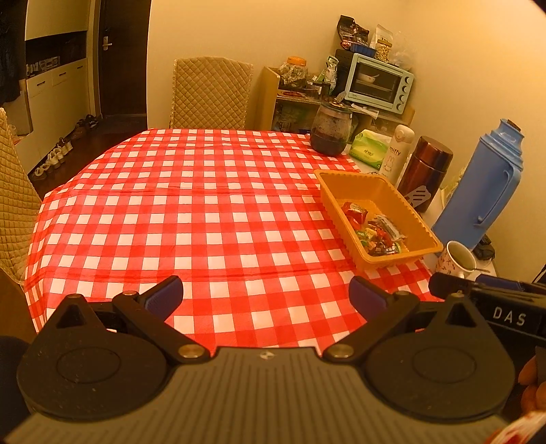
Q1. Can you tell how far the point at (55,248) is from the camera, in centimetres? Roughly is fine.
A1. 35 centimetres

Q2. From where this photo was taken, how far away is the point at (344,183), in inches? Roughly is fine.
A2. 23 inches

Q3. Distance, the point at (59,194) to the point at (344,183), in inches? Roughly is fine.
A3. 27 inches

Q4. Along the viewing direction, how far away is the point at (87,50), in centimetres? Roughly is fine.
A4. 197 centimetres

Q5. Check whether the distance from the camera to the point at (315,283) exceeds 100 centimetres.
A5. no

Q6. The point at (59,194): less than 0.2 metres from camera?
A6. no

